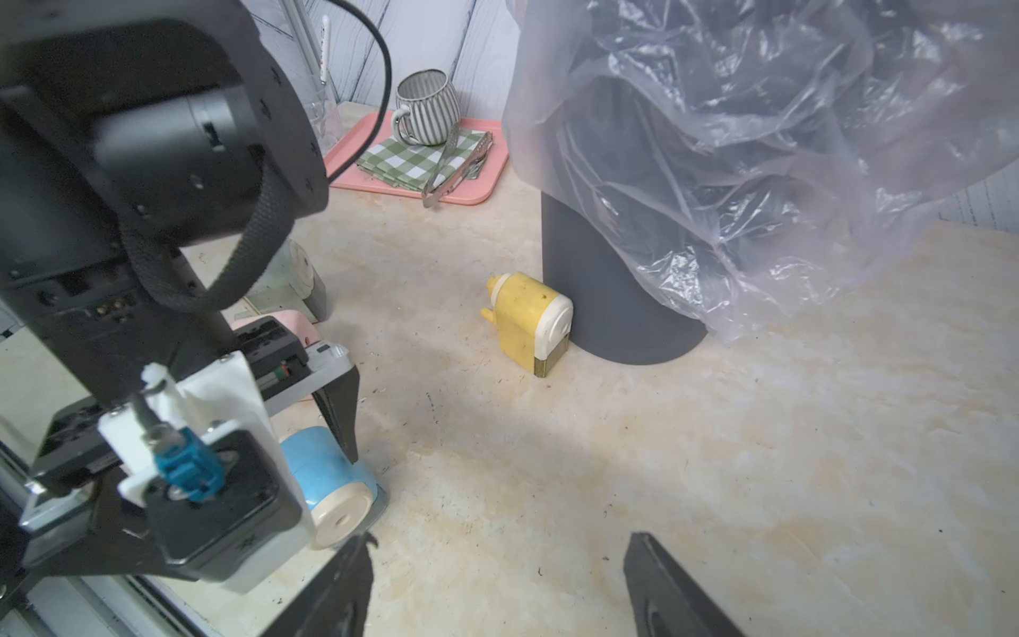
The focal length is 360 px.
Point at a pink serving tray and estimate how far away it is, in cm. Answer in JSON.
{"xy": [472, 191], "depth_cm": 51.0}
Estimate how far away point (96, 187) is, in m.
0.119
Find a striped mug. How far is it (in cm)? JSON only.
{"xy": [426, 113], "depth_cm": 53.4}
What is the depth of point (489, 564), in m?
0.275
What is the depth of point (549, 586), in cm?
26.5
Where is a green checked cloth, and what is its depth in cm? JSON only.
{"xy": [394, 162], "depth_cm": 54.9}
